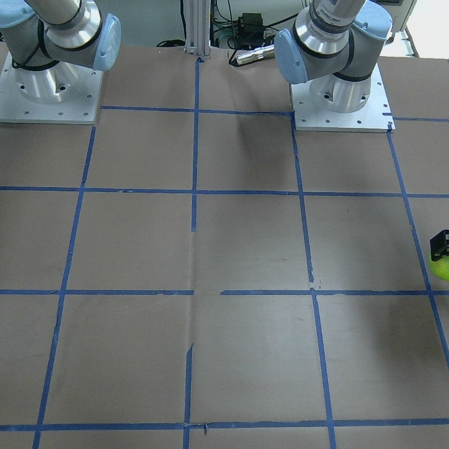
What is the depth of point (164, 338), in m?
0.804
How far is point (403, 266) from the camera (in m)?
0.903
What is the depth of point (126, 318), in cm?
82.3
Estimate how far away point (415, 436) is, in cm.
74.0
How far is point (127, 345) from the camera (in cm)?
79.8
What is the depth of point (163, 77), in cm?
114.9
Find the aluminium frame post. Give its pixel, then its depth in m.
(197, 42), 1.158 m
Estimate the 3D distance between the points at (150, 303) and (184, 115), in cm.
49.5
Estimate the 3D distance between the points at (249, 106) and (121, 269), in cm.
52.9
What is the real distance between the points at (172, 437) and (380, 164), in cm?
74.7
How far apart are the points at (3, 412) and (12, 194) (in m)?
0.451
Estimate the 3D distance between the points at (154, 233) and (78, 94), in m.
0.444
